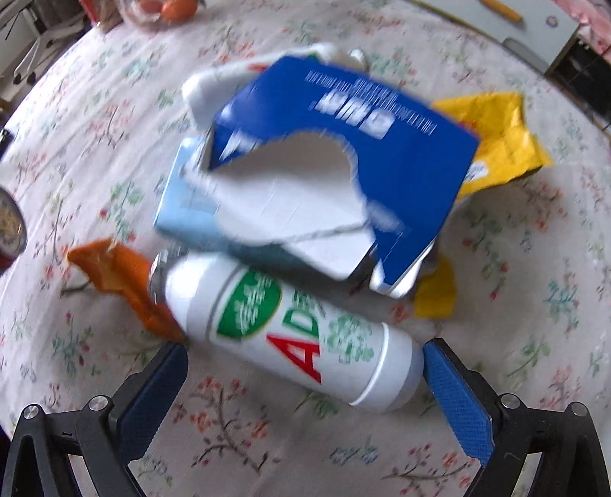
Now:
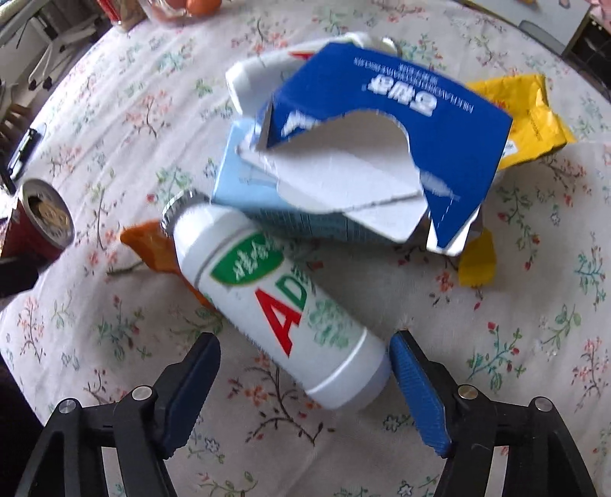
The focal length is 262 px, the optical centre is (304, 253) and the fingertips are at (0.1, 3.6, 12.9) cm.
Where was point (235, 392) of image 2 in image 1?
[180, 417]
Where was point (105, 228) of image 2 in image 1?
[60, 241]
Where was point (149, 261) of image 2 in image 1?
[97, 280]
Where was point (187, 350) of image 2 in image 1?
[141, 366]
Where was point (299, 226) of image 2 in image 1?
[242, 254]
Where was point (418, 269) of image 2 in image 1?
[370, 300]
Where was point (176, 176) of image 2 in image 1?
[129, 192]
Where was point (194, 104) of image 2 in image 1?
[154, 115]
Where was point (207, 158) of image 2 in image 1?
[159, 175]
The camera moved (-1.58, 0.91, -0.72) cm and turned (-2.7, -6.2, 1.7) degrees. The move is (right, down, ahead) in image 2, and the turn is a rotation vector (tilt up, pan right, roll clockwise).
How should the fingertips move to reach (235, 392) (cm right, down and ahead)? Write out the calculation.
Same point in image 1: (180, 417)
Lens distortion: too large to triangulate
Depth ~ 13.8 cm
Right of the camera ~ -4.2 cm
Down from the camera ~ 8.4 cm
Offset = (right, down, depth) - fingertips = (-4.2, 8.4, 13.8) - (0.1, 3.6, 12.9) = (-4.3, 4.8, 0.9) cm
Between the fingers? no
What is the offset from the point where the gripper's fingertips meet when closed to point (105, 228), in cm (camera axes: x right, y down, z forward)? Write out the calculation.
Same point in image 1: (60, 241)
Lens distortion: too large to triangulate
Depth ~ 16.7 cm
Right of the camera ~ -16.2 cm
Down from the camera ~ -2.0 cm
Offset = (right, down, depth) - fingertips = (-16.2, -2.0, 16.7) - (0.1, 3.6, 12.9) = (-16.3, -5.6, 3.8) cm
Between the fingers? no
